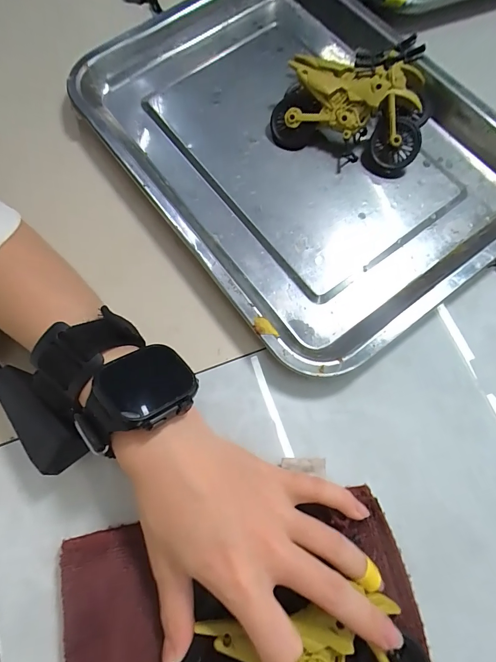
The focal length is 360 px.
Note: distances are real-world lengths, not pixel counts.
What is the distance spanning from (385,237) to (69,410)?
257mm

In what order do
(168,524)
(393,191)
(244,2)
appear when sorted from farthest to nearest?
(244,2)
(393,191)
(168,524)

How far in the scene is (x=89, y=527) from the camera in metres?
0.226

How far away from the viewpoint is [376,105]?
0.285 meters

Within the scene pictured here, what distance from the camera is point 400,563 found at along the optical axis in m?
0.213

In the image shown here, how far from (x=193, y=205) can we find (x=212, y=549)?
0.254 meters

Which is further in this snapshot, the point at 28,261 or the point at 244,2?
the point at 244,2

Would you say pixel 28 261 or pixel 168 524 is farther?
pixel 28 261

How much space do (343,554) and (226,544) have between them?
65mm

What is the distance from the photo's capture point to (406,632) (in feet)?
0.657

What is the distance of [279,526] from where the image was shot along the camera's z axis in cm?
19.2

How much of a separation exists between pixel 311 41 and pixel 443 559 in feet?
1.538

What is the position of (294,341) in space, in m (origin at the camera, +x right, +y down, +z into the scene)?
(0.034, 0.008, 0.259)

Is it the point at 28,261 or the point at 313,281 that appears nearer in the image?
the point at 28,261

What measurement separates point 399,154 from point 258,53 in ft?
0.620

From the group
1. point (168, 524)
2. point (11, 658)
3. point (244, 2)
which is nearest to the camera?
point (168, 524)

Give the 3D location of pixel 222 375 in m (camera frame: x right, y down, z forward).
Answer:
(-0.018, 0.032, 0.256)

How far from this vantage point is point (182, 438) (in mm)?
194

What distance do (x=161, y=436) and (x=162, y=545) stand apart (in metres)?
0.055

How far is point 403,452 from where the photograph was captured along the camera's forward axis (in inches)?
9.31

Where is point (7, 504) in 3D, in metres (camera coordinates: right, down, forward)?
(-0.155, 0.112, 0.232)

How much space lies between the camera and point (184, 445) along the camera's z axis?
193mm

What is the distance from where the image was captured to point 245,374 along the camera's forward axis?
10.00 inches
